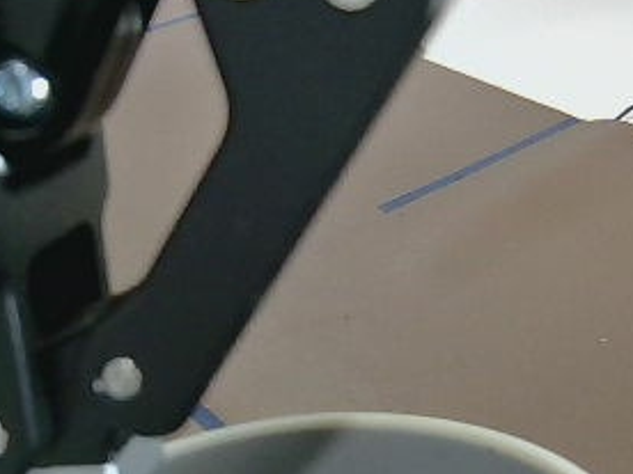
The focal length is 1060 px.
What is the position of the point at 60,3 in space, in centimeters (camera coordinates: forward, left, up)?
(11.5, 2.7, 2.5)

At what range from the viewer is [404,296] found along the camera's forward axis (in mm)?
622

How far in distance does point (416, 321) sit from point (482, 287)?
0.052 meters

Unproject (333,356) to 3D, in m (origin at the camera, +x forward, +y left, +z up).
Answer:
(0.575, -0.009, -0.065)

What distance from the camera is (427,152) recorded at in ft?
2.546

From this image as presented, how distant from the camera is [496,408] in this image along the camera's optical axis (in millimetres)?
533

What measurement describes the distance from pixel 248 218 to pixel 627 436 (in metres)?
0.438

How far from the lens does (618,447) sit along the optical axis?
1.661ft

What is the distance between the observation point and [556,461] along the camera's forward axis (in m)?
0.137

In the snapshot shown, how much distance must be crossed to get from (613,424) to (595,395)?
2.3cm

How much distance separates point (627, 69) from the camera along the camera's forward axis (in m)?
1.119

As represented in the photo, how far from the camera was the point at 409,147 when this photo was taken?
781 millimetres

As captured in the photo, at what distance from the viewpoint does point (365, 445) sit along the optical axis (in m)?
0.157

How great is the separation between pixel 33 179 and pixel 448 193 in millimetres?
609

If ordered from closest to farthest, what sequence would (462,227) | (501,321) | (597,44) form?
(501,321) < (462,227) < (597,44)

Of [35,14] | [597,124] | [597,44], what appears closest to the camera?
[35,14]

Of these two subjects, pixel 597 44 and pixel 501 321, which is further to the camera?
pixel 597 44

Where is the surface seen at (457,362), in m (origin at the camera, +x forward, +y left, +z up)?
(0.565, -0.075, -0.067)

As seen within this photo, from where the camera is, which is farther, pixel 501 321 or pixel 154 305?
pixel 501 321

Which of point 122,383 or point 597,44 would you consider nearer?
point 122,383

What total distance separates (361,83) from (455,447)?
0.200ft

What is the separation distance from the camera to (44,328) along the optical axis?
132 millimetres
